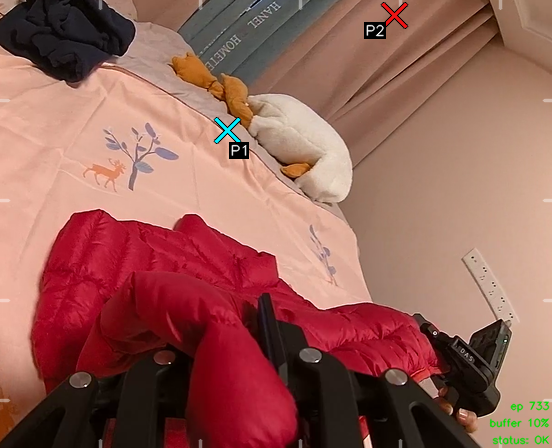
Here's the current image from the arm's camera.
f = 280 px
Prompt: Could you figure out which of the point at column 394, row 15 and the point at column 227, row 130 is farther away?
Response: The point at column 394, row 15 is farther.

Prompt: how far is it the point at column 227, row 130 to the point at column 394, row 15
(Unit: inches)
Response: Roughly 48.6 in.

